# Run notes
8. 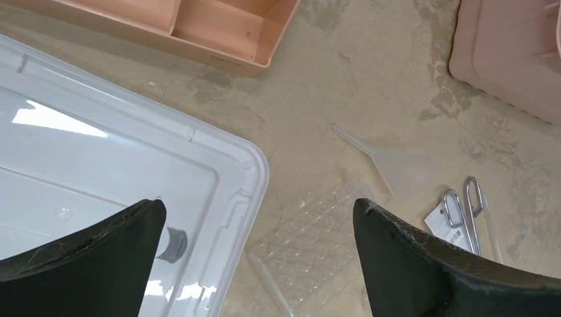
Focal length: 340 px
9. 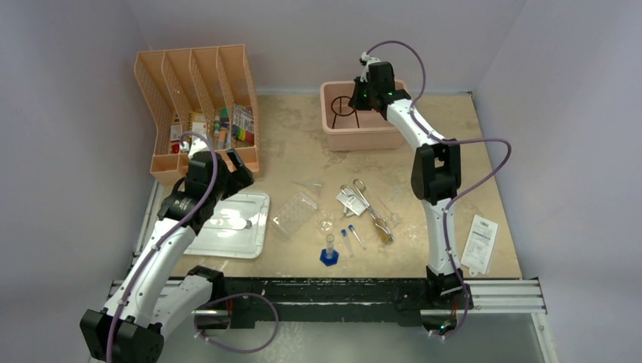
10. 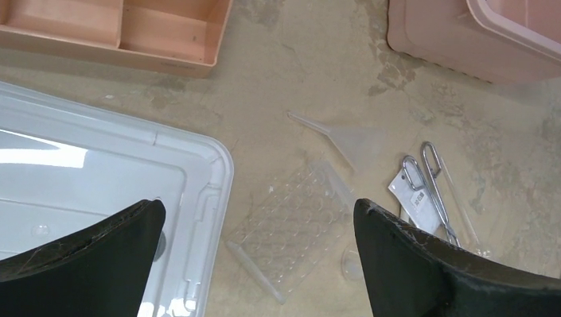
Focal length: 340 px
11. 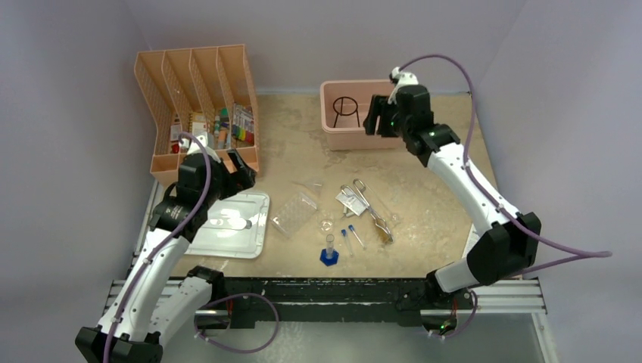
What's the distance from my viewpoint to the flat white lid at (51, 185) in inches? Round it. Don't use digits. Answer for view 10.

eleven inches

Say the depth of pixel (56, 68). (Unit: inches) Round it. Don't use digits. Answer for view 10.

eleven inches

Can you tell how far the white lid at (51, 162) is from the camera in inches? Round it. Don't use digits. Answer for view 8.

ten inches

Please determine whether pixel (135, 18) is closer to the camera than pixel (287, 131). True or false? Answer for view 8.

true

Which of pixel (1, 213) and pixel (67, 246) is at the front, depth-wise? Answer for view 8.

pixel (67, 246)

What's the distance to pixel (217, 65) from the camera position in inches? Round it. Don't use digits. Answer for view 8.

twelve inches

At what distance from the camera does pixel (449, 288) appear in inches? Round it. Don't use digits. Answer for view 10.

three inches

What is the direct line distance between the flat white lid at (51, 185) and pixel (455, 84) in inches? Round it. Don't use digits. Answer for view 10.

twenty-one inches

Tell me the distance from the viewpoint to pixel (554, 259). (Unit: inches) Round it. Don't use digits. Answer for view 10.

twenty-four inches

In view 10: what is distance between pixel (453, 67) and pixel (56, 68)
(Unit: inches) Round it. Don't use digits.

nineteen inches

